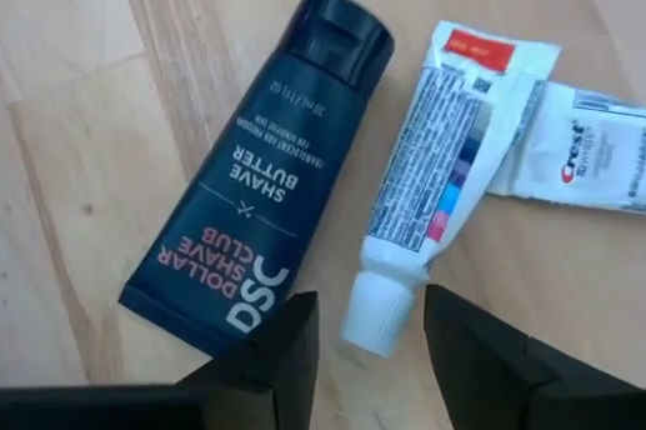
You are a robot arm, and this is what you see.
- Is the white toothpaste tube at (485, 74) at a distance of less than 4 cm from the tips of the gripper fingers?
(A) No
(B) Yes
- (A) No
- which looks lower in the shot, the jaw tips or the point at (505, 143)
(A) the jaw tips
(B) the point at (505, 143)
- (A) the jaw tips
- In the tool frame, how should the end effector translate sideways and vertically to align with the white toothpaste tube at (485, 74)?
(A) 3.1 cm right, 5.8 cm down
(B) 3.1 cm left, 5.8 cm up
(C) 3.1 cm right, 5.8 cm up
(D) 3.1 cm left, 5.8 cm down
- (C) 3.1 cm right, 5.8 cm up
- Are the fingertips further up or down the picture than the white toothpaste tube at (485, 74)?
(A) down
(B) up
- (A) down
